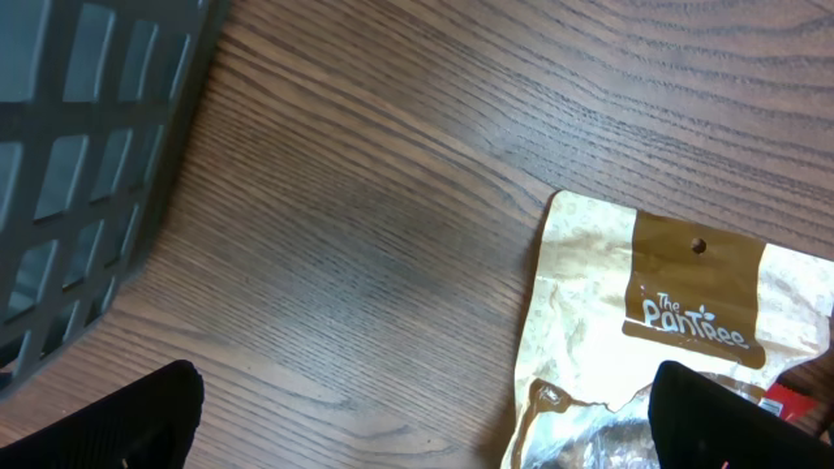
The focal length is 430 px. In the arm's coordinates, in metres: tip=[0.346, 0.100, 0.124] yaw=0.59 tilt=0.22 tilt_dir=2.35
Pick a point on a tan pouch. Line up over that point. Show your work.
Tan pouch: at (661, 288)
Spot straight below the gripper: (428, 239)
Error right in the picture ~ 0.115 m
Error up in the picture ~ -0.017 m
Picture right, in the arm's axes = (cos(yaw), sin(yaw)) = (cos(0.59), sin(0.59)) = (0.831, 0.556)
Picture up, in the arm's axes = (-sin(yaw), cos(yaw)) = (-0.556, 0.831)
Move = error right * picture right + error up * picture up = 0.115 * (0.831, 0.556) + (-0.017) * (-0.556, 0.831) = (0.105, 0.050) m
New position = tip + move = (0.346, 0.100) + (0.105, 0.050) = (0.451, 0.150) m
Length of the move = sqrt(0.105**2 + 0.050**2) = 0.116 m
Lined up already (within 0.02 m)? 0.116 >= 0.02, so no
